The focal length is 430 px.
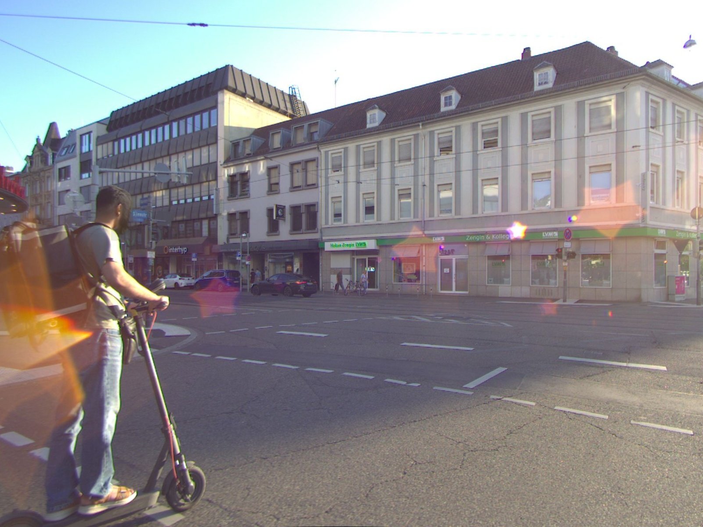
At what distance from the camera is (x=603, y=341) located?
29.0ft

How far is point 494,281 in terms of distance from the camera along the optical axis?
87.1 feet

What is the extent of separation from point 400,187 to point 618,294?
1447 centimetres

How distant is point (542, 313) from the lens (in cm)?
1413

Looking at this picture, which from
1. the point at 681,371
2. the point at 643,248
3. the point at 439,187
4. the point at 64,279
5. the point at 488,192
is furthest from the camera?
the point at 439,187

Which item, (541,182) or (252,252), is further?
(252,252)

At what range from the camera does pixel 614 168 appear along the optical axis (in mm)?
23209

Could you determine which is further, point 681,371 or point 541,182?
point 541,182

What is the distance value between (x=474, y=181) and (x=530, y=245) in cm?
524

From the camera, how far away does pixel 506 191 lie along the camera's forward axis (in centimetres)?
2621

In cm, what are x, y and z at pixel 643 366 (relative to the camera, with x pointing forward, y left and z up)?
(671, -446, -151)

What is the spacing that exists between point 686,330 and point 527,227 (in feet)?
52.1

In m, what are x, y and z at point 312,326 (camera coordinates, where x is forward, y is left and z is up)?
(11.21, 1.02, -1.56)

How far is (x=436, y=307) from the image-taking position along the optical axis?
16.2 m

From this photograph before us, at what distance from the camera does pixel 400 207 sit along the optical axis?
30.5 m

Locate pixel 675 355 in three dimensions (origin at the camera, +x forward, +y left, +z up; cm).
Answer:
(741, -545, -149)

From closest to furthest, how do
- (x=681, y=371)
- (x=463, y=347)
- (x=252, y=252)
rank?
(x=681, y=371) → (x=463, y=347) → (x=252, y=252)

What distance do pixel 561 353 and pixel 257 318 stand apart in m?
8.87

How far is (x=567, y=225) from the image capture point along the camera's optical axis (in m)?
22.6

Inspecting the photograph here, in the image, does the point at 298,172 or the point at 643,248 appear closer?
the point at 643,248

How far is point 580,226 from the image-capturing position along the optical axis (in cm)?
2367

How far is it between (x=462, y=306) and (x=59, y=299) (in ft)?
51.1

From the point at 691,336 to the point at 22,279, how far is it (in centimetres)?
1171
